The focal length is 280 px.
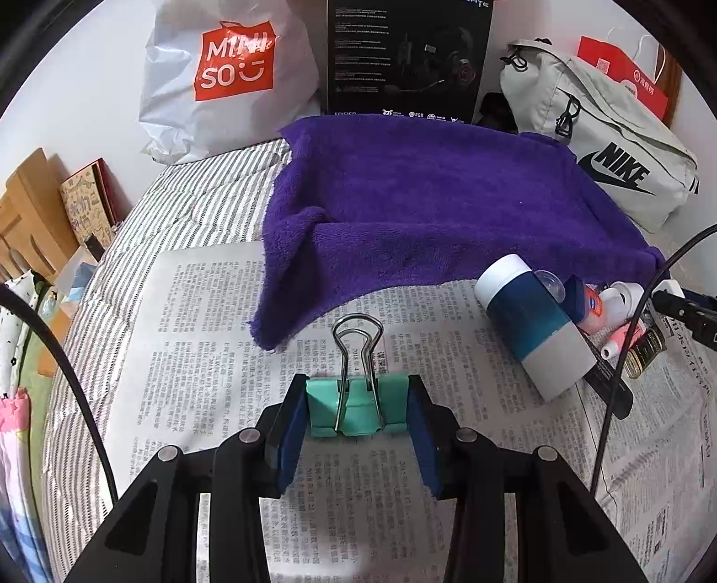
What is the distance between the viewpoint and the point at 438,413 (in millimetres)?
83

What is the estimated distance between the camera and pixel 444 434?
0.07 meters

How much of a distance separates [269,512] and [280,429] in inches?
2.09

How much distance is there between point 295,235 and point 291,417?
8.0cm

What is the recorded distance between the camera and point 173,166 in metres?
0.29

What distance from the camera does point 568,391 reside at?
0.12 meters

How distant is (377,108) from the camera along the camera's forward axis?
0.32 m

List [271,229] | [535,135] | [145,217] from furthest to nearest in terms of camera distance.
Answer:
[535,135] > [145,217] > [271,229]

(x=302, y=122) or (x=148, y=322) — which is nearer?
(x=148, y=322)

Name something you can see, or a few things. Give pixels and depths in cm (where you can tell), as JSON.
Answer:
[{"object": "white shopping bag", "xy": [215, 75]}, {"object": "teal binder clip", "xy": [325, 412], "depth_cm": 10.5}, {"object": "blue-and-white bottle", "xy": [531, 327], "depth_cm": 11.7}, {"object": "newspaper", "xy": [215, 322], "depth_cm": 14.2}, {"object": "black box", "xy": [407, 57]}]

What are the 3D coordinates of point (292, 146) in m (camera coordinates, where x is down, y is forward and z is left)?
(-0.146, 0.249, 0.065)

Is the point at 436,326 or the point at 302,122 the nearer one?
the point at 436,326

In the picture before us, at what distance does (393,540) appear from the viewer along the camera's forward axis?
0.260ft

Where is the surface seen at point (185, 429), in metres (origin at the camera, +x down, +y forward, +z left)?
(0.065, 0.105, 0.084)

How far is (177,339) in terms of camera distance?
0.13 m

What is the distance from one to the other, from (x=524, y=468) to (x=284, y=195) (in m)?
0.17

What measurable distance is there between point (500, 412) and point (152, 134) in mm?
447

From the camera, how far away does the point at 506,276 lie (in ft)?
0.43
